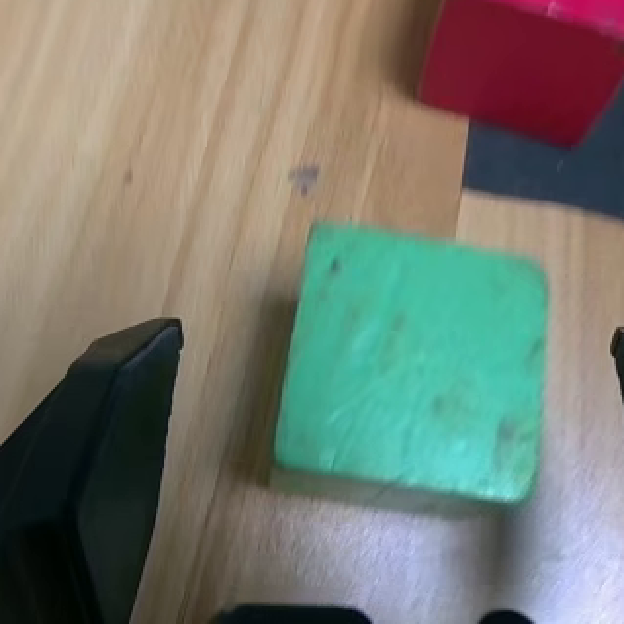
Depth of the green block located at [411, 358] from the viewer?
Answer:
12.7 centimeters from the camera.
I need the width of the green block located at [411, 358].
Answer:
It's about 4.2 centimeters across.
